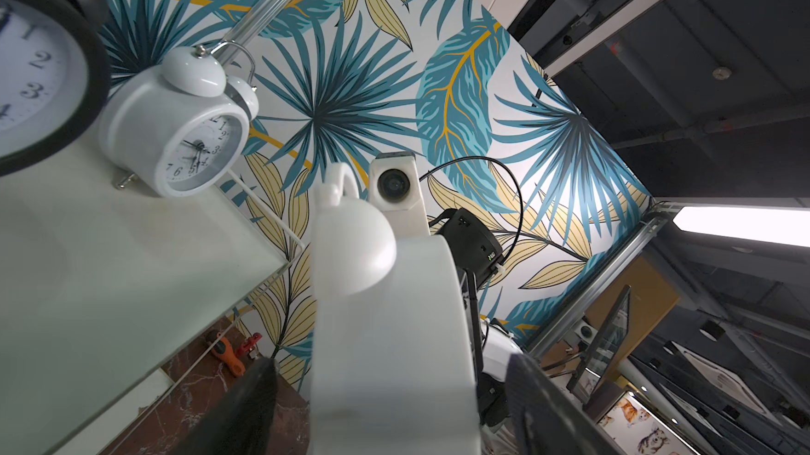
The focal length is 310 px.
in gripper-cam coordinates, is the clock located at (27, 53) an up move or a down move? Up.
Is the clock located at (27, 53) positioned to the left or right of the gripper in this frame? Left.
how far till the fingertips are even with the clock located at (27, 53)
Measure in centimetres. 7.0 centimeters.
